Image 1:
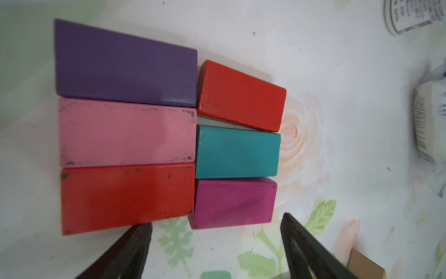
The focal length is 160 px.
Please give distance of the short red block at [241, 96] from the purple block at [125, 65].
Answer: Around 2.5 inches.
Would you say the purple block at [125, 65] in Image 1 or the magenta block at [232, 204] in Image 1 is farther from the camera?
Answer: I'd go with the magenta block.
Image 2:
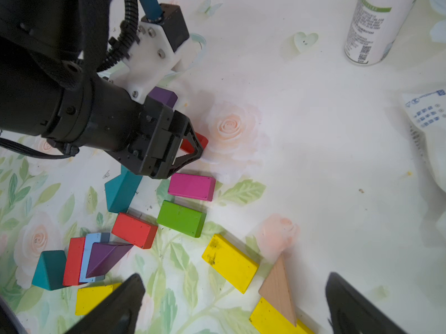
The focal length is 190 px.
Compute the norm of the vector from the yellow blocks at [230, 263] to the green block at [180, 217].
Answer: 3.2 inches or so.
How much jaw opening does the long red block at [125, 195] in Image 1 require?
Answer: Probably around 1.1 inches.
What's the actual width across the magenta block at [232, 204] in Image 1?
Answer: About 1.2 inches.
